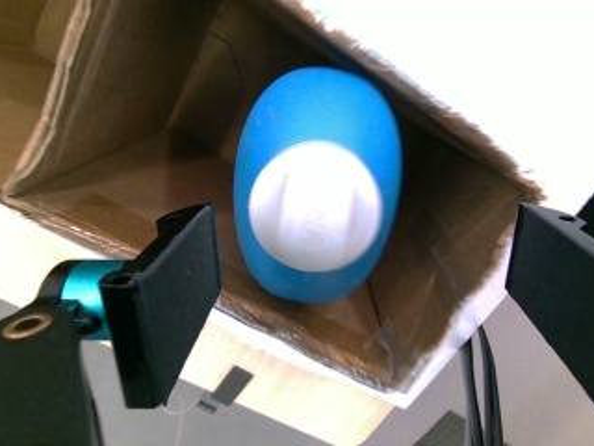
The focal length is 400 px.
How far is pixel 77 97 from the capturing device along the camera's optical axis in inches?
5.14

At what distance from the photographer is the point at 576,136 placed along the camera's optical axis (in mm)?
278

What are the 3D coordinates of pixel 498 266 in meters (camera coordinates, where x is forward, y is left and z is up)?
(0.135, -0.070, -0.015)

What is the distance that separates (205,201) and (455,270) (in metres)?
0.126

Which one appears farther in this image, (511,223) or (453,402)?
(453,402)

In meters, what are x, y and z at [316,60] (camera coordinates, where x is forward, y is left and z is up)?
(0.265, -0.013, 0.107)

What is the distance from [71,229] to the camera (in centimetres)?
13.4

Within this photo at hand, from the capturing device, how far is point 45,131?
4.88 inches

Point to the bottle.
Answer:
(318, 121)

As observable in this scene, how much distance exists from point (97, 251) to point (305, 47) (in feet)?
0.621

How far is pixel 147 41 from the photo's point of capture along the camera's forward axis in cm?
16.8

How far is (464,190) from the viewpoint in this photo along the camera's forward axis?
0.175 m

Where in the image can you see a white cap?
(314, 207)

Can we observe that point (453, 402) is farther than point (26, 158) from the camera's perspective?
Yes

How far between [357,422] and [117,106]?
35.3 cm

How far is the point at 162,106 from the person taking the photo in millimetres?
241

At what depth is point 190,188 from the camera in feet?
0.698

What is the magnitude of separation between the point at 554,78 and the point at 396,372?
0.237 m

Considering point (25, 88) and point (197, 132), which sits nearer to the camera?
point (25, 88)
